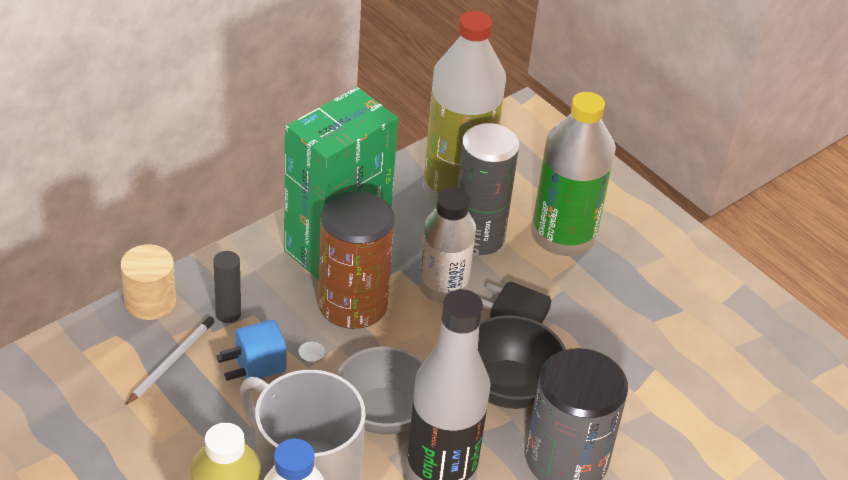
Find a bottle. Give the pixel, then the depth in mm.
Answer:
[447,245], 1410 mm

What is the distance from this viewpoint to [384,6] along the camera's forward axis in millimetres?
3216

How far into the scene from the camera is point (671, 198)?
2.861 metres

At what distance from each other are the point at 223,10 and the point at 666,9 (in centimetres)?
113.1

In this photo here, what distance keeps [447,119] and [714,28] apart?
1.250 m

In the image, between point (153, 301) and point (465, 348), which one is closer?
point (465, 348)

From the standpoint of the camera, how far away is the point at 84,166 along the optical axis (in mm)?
1778

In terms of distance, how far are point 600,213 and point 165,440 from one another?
47.7cm

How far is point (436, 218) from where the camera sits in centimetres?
140.8

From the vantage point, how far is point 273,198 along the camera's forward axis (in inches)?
80.70

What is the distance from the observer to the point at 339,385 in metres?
1.273

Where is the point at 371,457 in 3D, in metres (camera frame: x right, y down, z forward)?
(-0.046, 0.189, 1.332)

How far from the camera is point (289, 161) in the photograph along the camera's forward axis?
55.44 inches

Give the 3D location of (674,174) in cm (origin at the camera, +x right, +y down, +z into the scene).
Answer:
(46.7, -12.2, 285.8)

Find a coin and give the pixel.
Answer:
(311, 352)

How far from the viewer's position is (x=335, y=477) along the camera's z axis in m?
1.241

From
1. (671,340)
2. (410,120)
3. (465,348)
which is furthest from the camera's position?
(410,120)

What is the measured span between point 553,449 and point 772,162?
66.98 inches

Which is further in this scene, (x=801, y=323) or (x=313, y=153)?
(x=801, y=323)
